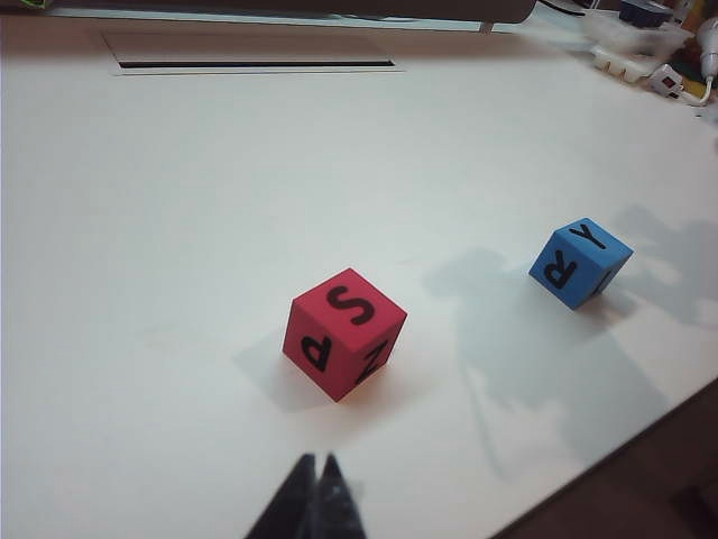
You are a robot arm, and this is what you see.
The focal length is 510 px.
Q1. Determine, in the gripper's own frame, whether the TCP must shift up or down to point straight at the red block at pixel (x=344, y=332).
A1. Move the gripper down.

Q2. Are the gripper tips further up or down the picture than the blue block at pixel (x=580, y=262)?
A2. The gripper tips are further down in the picture.

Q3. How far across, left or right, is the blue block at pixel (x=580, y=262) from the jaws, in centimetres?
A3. It's 18.3 centimetres to the right.

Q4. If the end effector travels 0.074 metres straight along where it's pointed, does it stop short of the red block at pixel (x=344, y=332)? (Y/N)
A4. Y.

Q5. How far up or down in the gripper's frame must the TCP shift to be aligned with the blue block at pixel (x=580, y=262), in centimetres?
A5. Move 12.1 centimetres down.

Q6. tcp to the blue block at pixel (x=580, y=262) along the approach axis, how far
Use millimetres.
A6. 314 millimetres.

